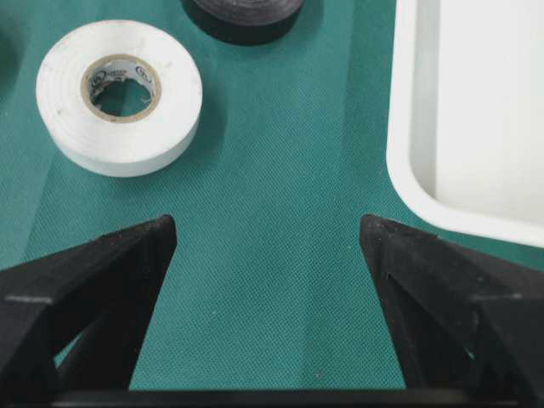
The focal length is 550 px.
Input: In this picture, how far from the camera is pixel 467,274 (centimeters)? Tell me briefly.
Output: The range from the camera to pixel 467,274 is 9.6 cm.
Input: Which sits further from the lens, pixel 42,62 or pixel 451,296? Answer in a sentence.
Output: Looking at pixel 451,296 and pixel 42,62, the one further back is pixel 42,62.
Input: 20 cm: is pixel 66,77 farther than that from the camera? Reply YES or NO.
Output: YES
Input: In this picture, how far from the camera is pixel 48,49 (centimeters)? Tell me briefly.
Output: The camera's distance to pixel 48,49 comes out to 28.3 cm.
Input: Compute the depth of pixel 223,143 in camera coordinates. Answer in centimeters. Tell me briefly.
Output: The camera sees pixel 223,143 at a depth of 28.5 cm.
